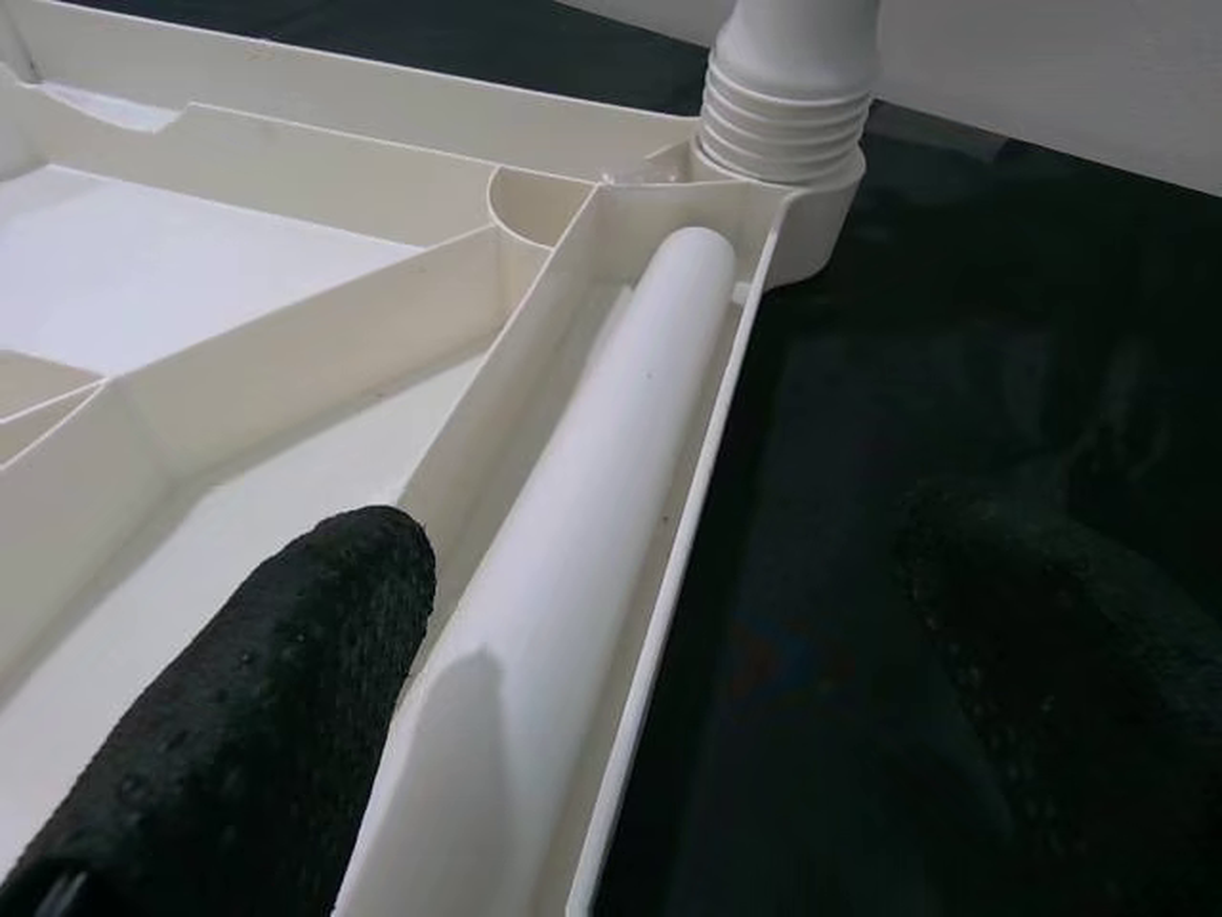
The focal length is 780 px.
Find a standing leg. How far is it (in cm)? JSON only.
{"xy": [783, 115], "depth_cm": 21.3}
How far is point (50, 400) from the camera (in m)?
0.159
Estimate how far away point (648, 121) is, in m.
0.253
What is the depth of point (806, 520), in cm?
18.9
